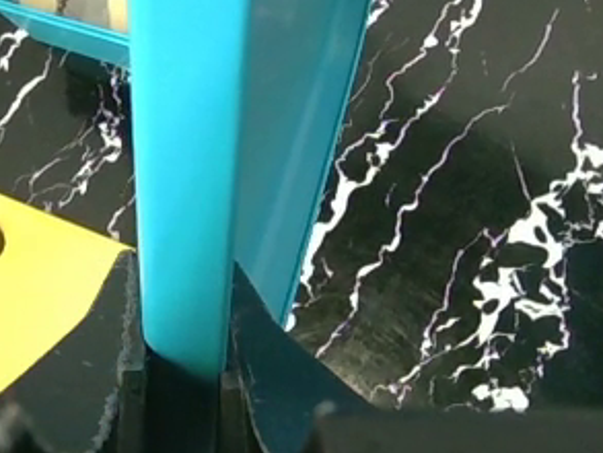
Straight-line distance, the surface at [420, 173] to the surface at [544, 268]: 80 millimetres.
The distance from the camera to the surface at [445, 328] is 419 millimetres.
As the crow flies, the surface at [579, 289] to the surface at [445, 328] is 65 millimetres.
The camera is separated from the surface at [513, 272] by 416 millimetres.
